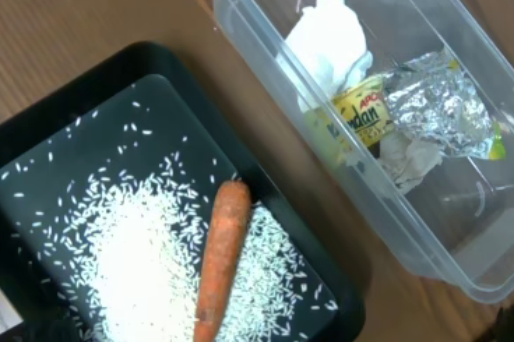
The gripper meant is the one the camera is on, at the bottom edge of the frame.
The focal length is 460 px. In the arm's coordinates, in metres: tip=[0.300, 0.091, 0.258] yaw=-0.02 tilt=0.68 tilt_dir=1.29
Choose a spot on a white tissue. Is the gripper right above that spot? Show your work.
White tissue: at (326, 38)
Where the gripper would land: (212, 281)
Offset right in the picture ~ 0.084 m
Offset up in the picture ~ 0.197 m
Picture right, in the arm's axes = (cos(yaw), sin(yaw)) = (cos(-0.02), sin(-0.02)) = (1.000, -0.020)
Picture up, in the arm's axes = (-sin(yaw), cos(yaw)) = (0.020, 1.000)
Move = offset right * picture right + offset up * picture up = 0.084 * (1.000, -0.020) + 0.197 * (0.020, 1.000) = (0.088, 0.195) m
Target = tip + move = (0.300, 0.091) + (0.088, 0.195) = (0.388, 0.286) m
Length of the move = sqrt(0.088**2 + 0.195**2) = 0.214 m
Lined up (within 0.02 m)? 0.214 >= 0.02, so no
